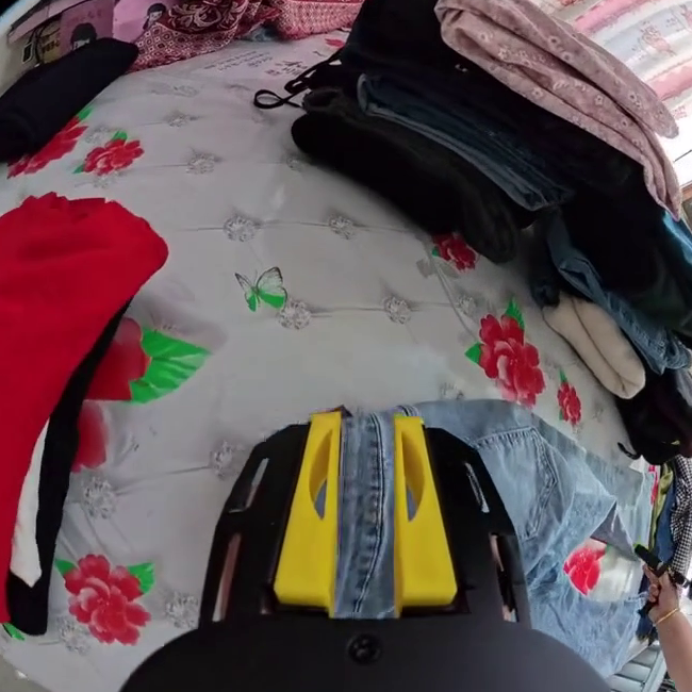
Along the camera's viewing axis, the point at (272, 213) is 308 mm out.
Between the point at (309, 540) and the point at (358, 256), the one that lies farther from the camera is the point at (358, 256).
The camera is separated from the point at (600, 621) by 268 mm.
The scene depth at the point at (127, 572) is 147 mm.
The direct distance between the point at (143, 408) and the point at (124, 513) works out to 82 mm.
